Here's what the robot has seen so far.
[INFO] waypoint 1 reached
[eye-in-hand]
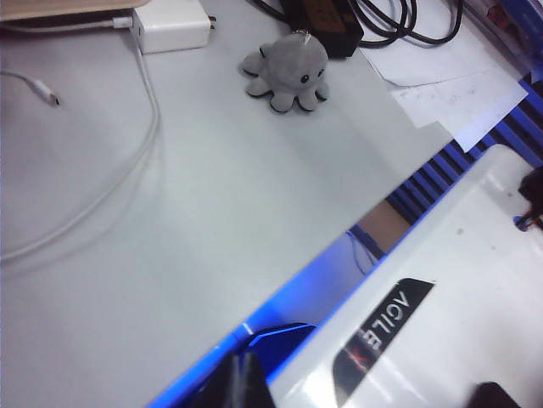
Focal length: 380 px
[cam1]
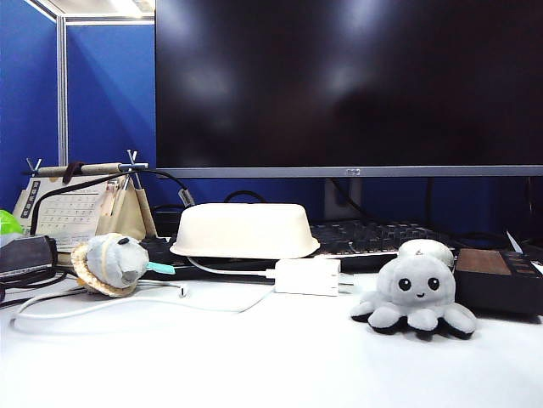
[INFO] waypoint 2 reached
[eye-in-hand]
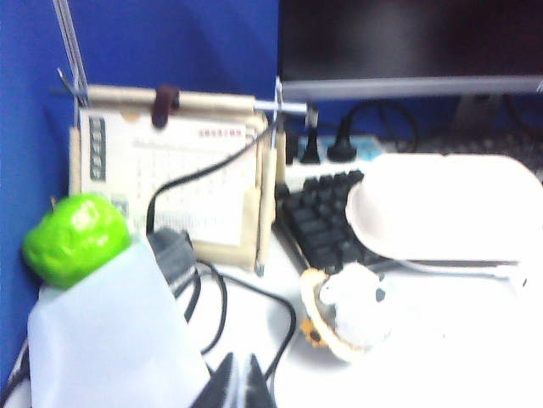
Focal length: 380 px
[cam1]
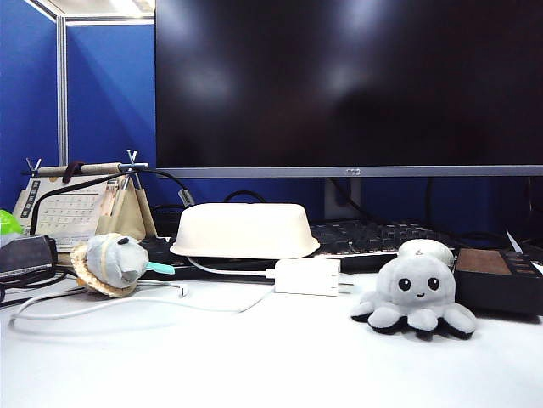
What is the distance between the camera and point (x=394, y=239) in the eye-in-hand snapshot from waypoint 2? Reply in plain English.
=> In camera coordinates, point (x=394, y=239) in the eye-in-hand snapshot from waypoint 2 has a depth of 13.7in.
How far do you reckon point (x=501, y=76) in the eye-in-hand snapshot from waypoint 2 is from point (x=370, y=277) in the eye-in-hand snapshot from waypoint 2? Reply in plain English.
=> In the real scene, point (x=501, y=76) in the eye-in-hand snapshot from waypoint 2 and point (x=370, y=277) in the eye-in-hand snapshot from waypoint 2 are separated by 11.8in, point to point.
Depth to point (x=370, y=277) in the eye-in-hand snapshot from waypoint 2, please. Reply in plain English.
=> The distance between the lens and point (x=370, y=277) in the eye-in-hand snapshot from waypoint 2 is 11.3in.
